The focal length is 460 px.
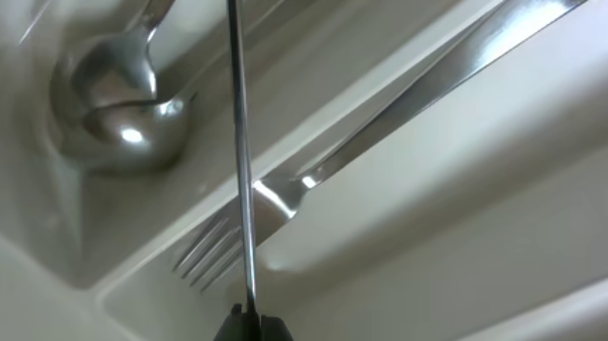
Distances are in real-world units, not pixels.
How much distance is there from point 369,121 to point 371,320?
8.7 cm

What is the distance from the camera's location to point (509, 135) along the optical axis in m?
0.177

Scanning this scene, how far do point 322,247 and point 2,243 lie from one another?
0.133 metres

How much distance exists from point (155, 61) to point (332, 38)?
0.066 meters

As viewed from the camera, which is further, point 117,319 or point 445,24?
point 117,319

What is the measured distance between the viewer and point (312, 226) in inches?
8.04

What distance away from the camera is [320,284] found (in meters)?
0.222

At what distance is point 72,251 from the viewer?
7.05 inches

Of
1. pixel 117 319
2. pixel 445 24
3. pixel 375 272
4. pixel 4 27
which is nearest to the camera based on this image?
pixel 445 24

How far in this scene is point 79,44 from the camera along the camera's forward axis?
16.2cm

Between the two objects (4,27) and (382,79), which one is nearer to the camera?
(382,79)

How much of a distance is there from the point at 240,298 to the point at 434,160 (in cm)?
11.1

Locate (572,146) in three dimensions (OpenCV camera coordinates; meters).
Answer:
(0.098, -0.009, 0.178)

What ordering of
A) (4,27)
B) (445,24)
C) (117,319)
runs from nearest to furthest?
(445,24), (4,27), (117,319)

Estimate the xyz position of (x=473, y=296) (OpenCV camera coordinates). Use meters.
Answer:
(0.063, 0.047, 0.178)

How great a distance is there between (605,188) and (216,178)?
0.135 m

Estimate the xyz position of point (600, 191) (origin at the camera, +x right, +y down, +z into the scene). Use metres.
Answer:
(0.102, 0.007, 0.170)

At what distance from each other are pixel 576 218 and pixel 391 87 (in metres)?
0.079

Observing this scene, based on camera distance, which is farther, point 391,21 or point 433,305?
point 433,305

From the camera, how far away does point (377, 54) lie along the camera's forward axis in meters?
0.125

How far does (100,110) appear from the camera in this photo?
16.8cm

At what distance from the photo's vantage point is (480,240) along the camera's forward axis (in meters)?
0.189

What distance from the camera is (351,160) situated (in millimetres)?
184
